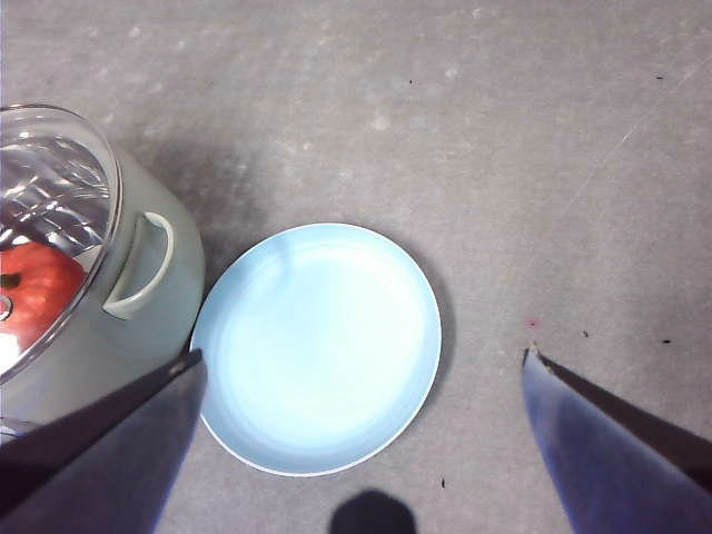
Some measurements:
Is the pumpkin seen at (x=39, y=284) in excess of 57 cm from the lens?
No
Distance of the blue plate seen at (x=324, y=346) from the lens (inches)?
16.0 in
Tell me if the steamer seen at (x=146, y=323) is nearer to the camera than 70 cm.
Yes
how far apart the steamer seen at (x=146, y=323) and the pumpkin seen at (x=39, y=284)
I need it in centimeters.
8.3 cm
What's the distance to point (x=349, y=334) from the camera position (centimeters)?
40.5 cm
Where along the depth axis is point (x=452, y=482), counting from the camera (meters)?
0.349 m
